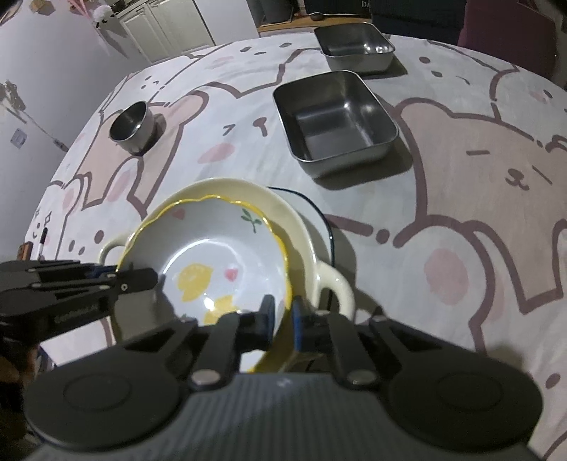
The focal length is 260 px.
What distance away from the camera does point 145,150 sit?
391 mm

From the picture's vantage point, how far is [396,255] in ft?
0.767

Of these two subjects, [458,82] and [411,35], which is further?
[411,35]

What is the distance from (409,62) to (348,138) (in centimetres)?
22.9

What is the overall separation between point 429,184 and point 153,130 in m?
0.425

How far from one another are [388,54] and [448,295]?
0.325 meters

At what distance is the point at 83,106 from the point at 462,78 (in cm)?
125.1

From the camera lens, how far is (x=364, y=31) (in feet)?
1.124

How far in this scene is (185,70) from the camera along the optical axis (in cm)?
49.5

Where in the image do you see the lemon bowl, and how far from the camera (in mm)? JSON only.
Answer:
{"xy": [213, 255], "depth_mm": 203}

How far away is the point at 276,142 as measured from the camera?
32.5cm

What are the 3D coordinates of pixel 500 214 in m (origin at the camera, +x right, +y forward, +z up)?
(0.236, 0.217, 0.029)

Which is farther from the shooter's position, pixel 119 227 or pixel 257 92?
pixel 257 92

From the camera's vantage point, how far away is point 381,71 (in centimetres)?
32.8

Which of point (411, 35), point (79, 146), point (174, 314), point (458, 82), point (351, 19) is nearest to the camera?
point (174, 314)

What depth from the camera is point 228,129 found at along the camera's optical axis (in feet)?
1.174

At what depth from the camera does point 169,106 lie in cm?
43.7

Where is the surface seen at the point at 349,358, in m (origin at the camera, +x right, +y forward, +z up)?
(0.018, 0.065, -0.031)
